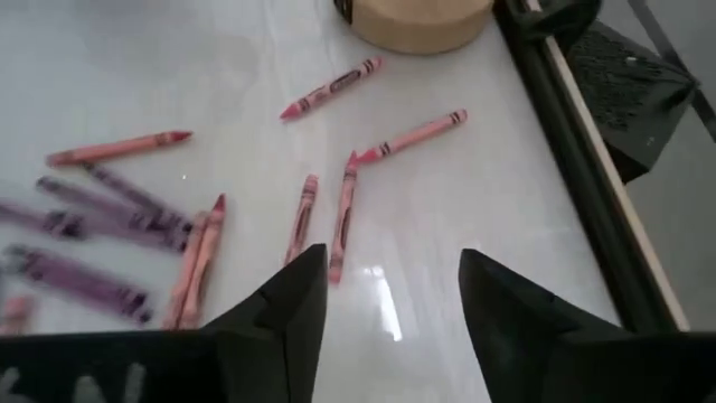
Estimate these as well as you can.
**If the red crayon seen at [103, 151] got shoved away from the pink crayon seen at [324, 93], would it move to the right from the camera's view?
a. yes
b. no**
b. no

**Which side edge of the image does the pink crayon seen at [324, 93] fail to be nearer to than the red crayon seen at [103, 151], right or left?
a. left
b. right**
a. left

